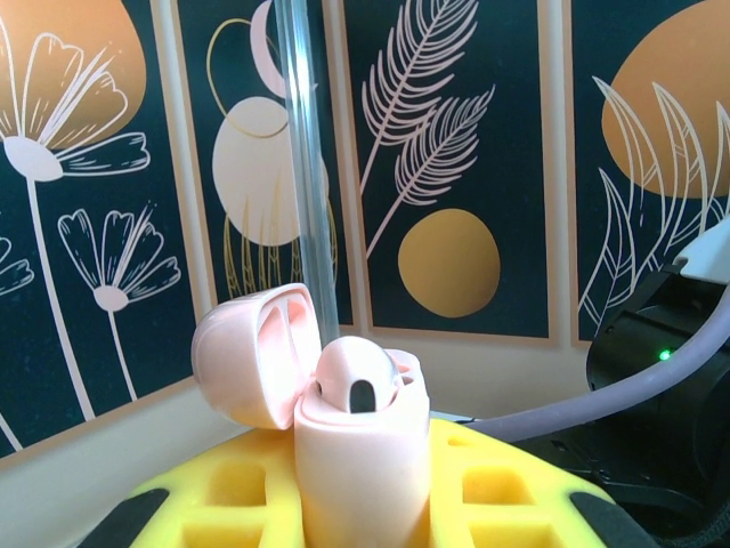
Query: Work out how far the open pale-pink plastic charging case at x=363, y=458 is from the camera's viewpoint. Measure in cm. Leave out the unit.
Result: 5.9
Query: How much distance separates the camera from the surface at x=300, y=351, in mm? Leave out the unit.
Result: 84
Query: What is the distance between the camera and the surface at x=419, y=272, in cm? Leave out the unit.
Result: 77.6
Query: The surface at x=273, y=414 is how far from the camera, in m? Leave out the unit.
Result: 0.068
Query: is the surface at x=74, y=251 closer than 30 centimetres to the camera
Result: nope
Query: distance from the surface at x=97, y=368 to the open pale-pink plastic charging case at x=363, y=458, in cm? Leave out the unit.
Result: 57.3
